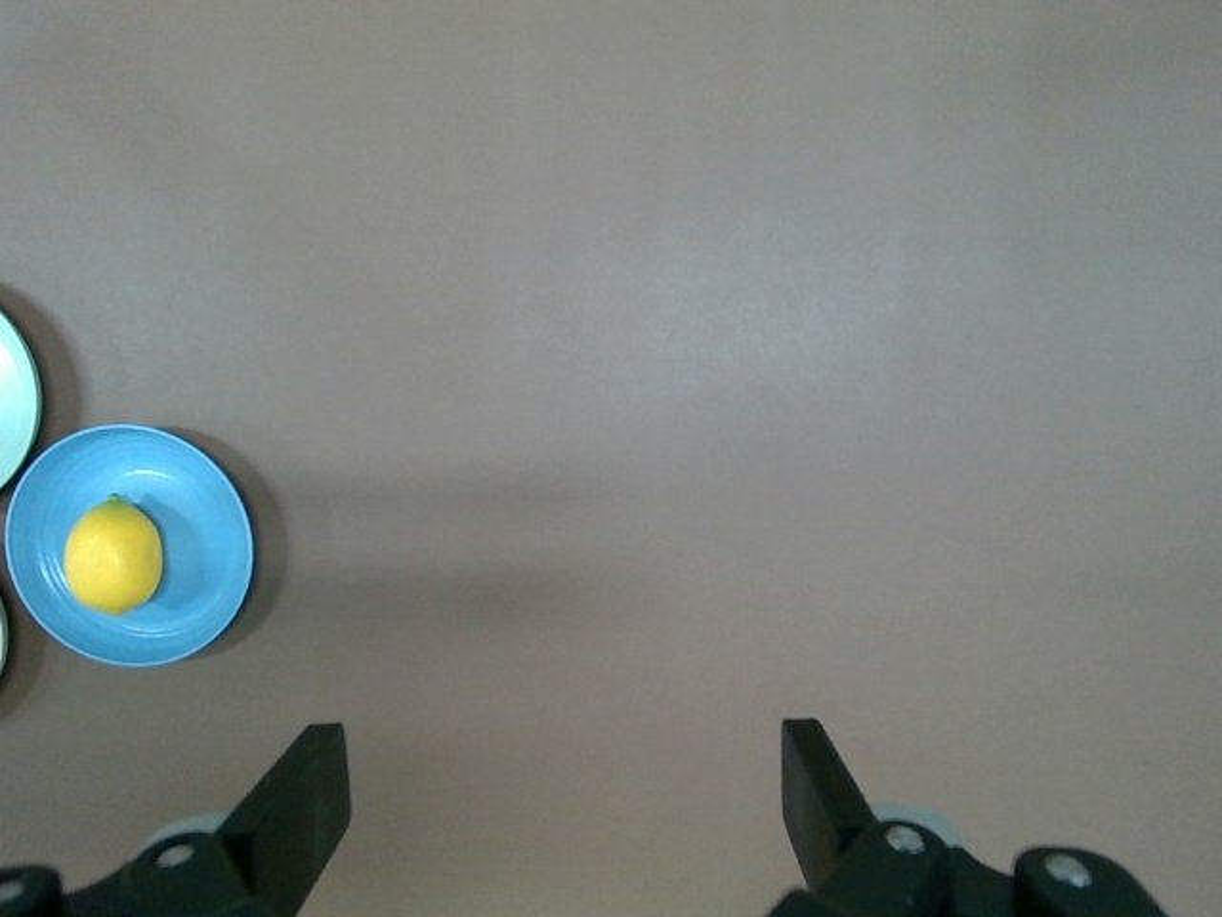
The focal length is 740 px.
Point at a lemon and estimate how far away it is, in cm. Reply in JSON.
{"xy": [113, 554], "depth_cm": 55.4}
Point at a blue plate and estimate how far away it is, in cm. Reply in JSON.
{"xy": [201, 537], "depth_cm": 60.5}
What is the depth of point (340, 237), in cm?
58.9
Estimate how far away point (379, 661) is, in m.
0.627
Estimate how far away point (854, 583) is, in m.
0.618
